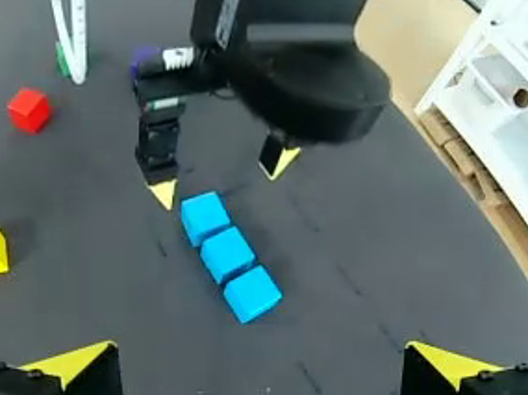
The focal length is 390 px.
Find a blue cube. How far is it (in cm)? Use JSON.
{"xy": [252, 293], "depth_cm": 28.7}
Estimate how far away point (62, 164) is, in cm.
32.9
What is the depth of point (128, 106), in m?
0.380
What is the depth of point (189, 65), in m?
0.205
